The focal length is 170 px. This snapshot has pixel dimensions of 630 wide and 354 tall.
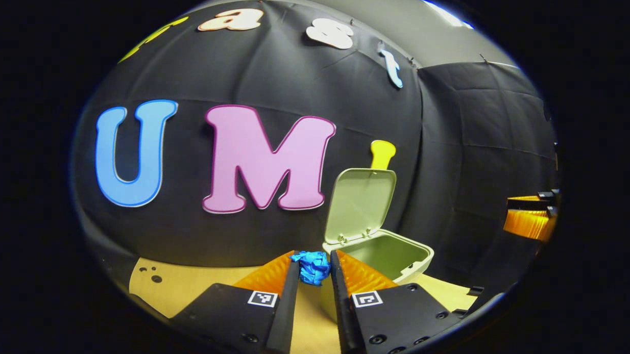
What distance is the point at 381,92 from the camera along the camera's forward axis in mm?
573

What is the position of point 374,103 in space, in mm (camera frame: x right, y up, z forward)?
(236, 330, 560)

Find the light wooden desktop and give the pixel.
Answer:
[191,279]

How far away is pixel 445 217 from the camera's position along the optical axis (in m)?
0.628

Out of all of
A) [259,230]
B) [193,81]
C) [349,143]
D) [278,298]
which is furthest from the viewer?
[349,143]

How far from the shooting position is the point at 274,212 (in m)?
0.449

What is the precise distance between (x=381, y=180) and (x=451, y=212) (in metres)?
0.634

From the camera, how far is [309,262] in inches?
4.57

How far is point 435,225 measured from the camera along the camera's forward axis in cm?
66.4

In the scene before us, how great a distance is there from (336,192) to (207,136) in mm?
325

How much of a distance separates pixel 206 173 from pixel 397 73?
98.2cm

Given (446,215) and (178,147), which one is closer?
(178,147)

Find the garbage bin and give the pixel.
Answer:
[389, 256]

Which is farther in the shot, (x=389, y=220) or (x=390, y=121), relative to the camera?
(x=389, y=220)

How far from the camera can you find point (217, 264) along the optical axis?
0.405 meters

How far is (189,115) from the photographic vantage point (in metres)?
0.276

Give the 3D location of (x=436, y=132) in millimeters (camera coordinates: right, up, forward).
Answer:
(701, 295, 723)

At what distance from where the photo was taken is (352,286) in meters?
0.074

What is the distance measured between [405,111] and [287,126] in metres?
0.628
